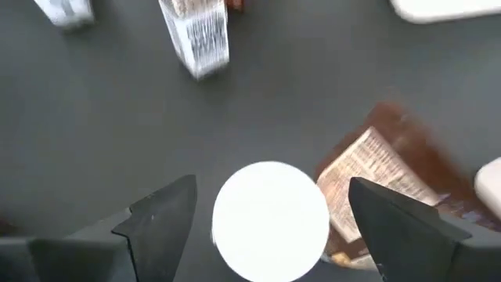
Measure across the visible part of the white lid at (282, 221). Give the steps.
Physical size ≈ 4.5 cm
Edge pixels: (213, 221), (328, 221)
Size in the image = 328 - 213 = 115 px
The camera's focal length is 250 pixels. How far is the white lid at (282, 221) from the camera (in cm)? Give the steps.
Depth = focal length × physical size / size in the image = 250 × 4.5 / 115 = 9.8 cm
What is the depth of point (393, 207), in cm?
7.7
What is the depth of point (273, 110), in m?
0.244
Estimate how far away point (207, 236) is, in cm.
19.8
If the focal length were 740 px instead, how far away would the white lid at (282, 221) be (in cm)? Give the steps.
Depth = focal length × physical size / size in the image = 740 × 4.5 / 115 = 29.0 cm
